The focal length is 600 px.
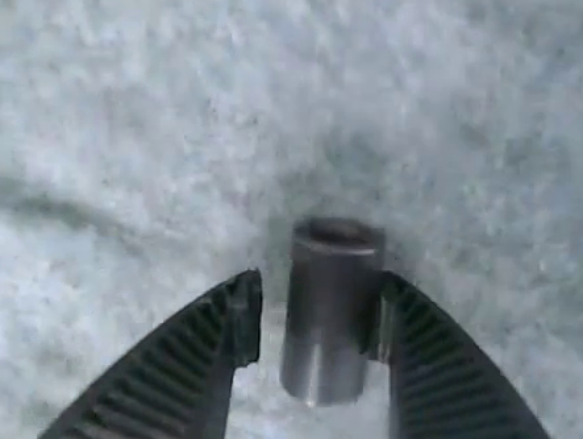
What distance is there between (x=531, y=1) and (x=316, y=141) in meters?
0.050

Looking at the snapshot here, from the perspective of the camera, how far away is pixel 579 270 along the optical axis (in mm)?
132

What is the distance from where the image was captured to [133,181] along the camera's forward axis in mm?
131

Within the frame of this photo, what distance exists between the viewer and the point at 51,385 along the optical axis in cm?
15.0

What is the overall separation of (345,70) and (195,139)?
1.38 inches

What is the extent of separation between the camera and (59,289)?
141 millimetres

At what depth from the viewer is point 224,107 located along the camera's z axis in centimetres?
12.4

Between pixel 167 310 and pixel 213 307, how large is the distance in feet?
0.096

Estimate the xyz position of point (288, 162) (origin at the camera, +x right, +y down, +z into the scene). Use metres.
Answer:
(-0.001, -0.012, 0.128)

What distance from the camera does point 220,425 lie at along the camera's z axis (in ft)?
0.349

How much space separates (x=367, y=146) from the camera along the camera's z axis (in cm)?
12.6

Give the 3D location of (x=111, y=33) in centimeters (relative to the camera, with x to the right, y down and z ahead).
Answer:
(-3.7, -3.8, 12.0)

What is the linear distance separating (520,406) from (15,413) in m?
0.122

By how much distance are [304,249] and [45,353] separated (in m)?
0.074

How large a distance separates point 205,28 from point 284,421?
95 mm

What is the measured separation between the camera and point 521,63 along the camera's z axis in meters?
0.118

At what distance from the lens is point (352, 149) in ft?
0.414

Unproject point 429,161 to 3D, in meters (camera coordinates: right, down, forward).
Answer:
(0.030, -0.012, 0.126)
